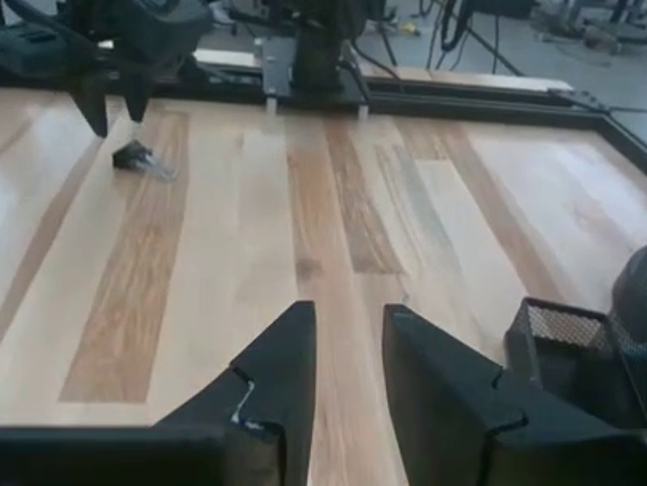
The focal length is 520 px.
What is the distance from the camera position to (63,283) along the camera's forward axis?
0.340 meters

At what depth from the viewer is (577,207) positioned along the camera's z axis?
511 mm

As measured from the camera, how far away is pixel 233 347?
0.318 meters

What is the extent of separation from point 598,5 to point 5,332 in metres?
5.318

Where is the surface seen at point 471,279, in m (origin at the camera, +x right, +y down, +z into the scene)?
(0.112, 0.028, 0.403)

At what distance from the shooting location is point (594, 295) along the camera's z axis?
406 millimetres

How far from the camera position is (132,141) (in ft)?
1.552

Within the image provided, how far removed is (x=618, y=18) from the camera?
4.360m

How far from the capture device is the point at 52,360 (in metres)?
0.292

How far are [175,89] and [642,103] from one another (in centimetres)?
354.6

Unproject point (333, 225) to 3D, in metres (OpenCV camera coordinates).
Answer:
(0.008, -0.015, 0.434)

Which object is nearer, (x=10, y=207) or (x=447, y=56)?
(x=10, y=207)

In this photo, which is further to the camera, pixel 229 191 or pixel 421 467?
pixel 229 191

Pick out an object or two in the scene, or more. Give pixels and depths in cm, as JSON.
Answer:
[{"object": "clip", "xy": [141, 157], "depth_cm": 46.5}, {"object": "counter", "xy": [332, 196], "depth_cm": 46.8}]

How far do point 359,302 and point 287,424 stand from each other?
0.307 metres

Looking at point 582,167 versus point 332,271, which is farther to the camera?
point 582,167

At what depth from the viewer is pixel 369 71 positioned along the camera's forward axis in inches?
27.60

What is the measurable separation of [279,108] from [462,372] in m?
0.563
